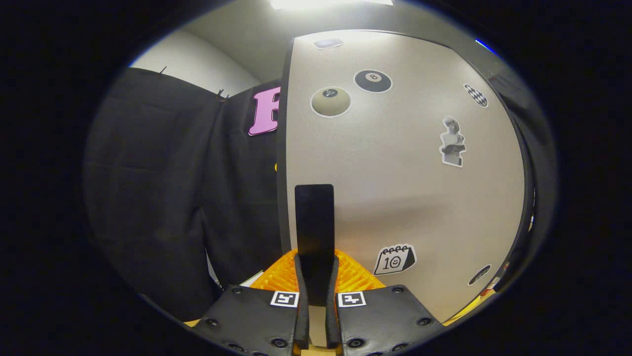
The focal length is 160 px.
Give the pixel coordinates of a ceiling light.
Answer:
(326, 3)

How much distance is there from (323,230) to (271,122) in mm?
709

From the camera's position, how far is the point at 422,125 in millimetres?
133

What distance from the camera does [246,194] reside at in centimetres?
66.1

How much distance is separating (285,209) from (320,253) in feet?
0.207

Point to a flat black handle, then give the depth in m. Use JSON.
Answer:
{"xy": [314, 217], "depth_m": 0.117}

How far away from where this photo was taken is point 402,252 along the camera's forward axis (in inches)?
5.39

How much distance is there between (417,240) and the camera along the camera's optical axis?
13.4 cm

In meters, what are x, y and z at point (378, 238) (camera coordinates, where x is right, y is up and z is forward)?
(0.056, -0.060, 0.141)

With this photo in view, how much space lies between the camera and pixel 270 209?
627 millimetres

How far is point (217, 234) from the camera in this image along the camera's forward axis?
656 mm

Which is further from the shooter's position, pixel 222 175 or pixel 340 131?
pixel 222 175

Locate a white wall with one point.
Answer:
(192,62)

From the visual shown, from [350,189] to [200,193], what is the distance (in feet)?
2.859

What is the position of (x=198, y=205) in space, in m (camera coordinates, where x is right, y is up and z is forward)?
(-0.648, -0.130, 0.675)

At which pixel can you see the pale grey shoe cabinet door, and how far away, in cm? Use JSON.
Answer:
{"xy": [395, 188], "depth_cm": 13.9}

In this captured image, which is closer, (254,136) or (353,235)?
(353,235)

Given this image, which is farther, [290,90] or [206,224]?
[206,224]

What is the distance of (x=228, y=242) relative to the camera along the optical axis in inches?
25.32

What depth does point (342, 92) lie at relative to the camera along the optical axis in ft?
0.494

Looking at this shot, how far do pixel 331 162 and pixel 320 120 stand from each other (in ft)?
0.172
